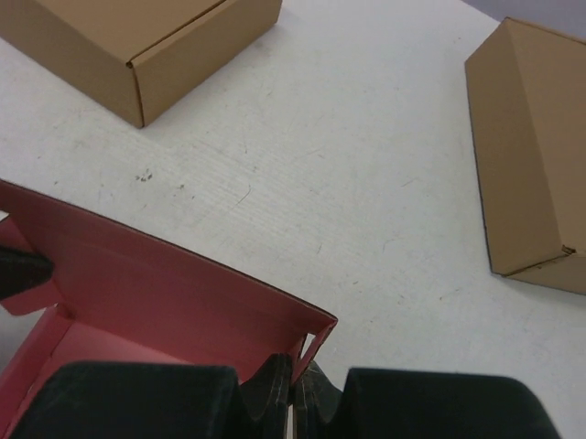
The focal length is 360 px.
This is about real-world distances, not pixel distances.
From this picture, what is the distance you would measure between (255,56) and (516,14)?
370 mm

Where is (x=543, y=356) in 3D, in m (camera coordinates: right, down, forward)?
(0.192, 0.105, 0.271)

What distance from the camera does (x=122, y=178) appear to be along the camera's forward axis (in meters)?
0.236

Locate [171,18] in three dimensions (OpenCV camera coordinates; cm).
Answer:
(-7.7, -12.9, 23.1)

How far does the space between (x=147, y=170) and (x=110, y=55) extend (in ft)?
0.238

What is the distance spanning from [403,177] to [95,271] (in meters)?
0.235

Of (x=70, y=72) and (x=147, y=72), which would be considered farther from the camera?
(x=70, y=72)

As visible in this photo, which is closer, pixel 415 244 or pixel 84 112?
pixel 84 112

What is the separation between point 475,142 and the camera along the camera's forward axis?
32.8 cm

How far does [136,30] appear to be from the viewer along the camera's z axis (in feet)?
0.716

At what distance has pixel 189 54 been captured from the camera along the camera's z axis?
0.800 feet

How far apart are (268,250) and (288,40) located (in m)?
0.195

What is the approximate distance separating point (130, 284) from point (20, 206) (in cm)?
5.0

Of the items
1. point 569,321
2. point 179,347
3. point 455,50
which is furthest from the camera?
point 455,50

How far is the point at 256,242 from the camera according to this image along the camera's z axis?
0.245 metres

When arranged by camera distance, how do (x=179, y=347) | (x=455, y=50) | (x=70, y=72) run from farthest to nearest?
(x=455, y=50), (x=70, y=72), (x=179, y=347)

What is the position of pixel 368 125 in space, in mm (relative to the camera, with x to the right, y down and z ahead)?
(66, -79, 308)

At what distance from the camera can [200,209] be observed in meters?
0.243

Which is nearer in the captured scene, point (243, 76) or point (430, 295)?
point (430, 295)

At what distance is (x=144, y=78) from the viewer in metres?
0.220

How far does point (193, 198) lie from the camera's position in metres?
0.244

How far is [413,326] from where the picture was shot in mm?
253

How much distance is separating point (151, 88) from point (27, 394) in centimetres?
18.5
